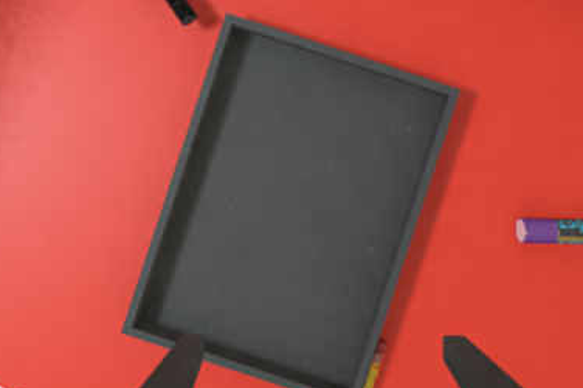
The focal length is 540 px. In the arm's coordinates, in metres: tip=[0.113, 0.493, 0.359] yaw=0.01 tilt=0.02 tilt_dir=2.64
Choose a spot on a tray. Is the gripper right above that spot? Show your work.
Tray: pixel (290, 210)
Going straight down, the gripper lands at: (308, 198)
Offset right in the picture ≈ -0.015 m
Offset up in the picture ≈ -0.010 m
Picture right, in the arm's axes = (cos(yaw), sin(yaw)) = (cos(0.01), sin(0.01)) = (1.000, 0.010)
Picture up, in the arm's axes = (-sin(yaw), cos(yaw)) = (-0.010, 1.000)
Move = offset right * picture right + offset up * picture up = -0.015 * (1.000, 0.010) + (-0.010) * (-0.010, 1.000) = (-0.015, -0.010) m
Goal = tip + move = (0.113, 0.493) + (-0.015, -0.010) = (0.098, 0.483) m
Length of the move = sqrt((-0.015)^2 + (-0.010)^2) = 0.018 m
Lined up (within 0.02 m)? 0.018 < 0.02, so yes
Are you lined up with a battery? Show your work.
Battery: pixel (562, 232)
Going straight down, the gripper lands at: (308, 198)
Offset right in the picture ≈ 0.211 m
Offset up in the picture ≈ -0.023 m
Picture right, in the arm's axes = (cos(yaw), sin(yaw)) = (cos(0.01), sin(0.01)) = (1.000, 0.010)
Picture up, in the arm's axes = (-sin(yaw), cos(yaw)) = (-0.010, 1.000)
Move = offset right * picture right + offset up * picture up = 0.211 * (1.000, 0.010) + (-0.023) * (-0.010, 1.000) = (0.211, -0.021) m
Goal = tip + move = (0.113, 0.493) + (0.211, -0.021) = (0.324, 0.472) m
Length of the move = sqrt(0.211^2 + (-0.021)^2) = 0.212 m
Lined up (within 0.02 m)? 0.212 >= 0.02, so no
